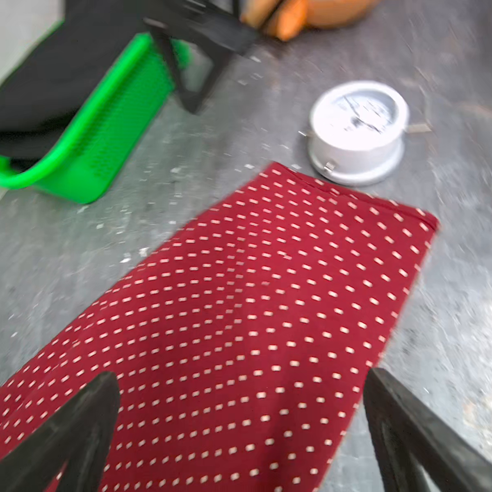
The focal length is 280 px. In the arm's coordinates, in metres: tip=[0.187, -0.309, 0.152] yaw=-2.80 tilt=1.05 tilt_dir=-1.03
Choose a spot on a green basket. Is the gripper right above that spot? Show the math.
Green basket: pixel (76, 171)
Where the gripper would land: (301, 403)
Offset right in the image ~ -0.234 m
Offset up in the image ~ 0.232 m
Image right, in the arm's axes = (cos(yaw), sin(yaw)) = (cos(-2.80), sin(-2.80)) = (-0.942, -0.335)
Image up, in the arm's axes = (-sin(yaw), cos(yaw)) = (0.335, -0.942)
Move = offset right * image right + offset up * image up = -0.234 * (-0.942, -0.335) + 0.232 * (0.335, -0.942) = (0.298, -0.140) m
Target = tip + move = (0.187, -0.309) + (0.298, -0.140) = (0.485, -0.449) m
Length of the move = sqrt(0.298**2 + (-0.140)**2) = 0.329 m
Lined up (within 0.02 m)? 0.329 >= 0.02, so no
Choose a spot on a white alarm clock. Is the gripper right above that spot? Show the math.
White alarm clock: pixel (360, 113)
Where the gripper would land: (301, 403)
Offset right in the image ~ 0.091 m
Offset up in the image ~ 0.229 m
Image right, in the arm's axes = (cos(yaw), sin(yaw)) = (cos(-2.80), sin(-2.80)) = (-0.942, -0.335)
Image up, in the arm's axes = (-sin(yaw), cos(yaw)) = (0.335, -0.942)
Move = offset right * image right + offset up * image up = 0.091 * (-0.942, -0.335) + 0.229 * (0.335, -0.942) = (-0.009, -0.246) m
Target = tip + move = (0.187, -0.309) + (-0.009, -0.246) = (0.178, -0.555) m
Length of the move = sqrt((-0.009)**2 + (-0.246)**2) = 0.246 m
Lined up (within 0.02 m)? 0.246 >= 0.02, so no
